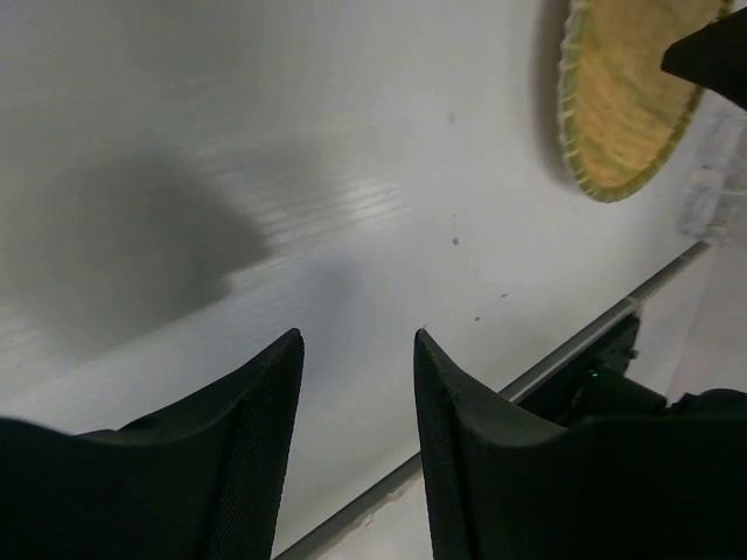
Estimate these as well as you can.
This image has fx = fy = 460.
The lateral offset of the round woven disc from the gripper fingertips is 0.153 m right.
The round woven disc sits 0.267 m from the camera.
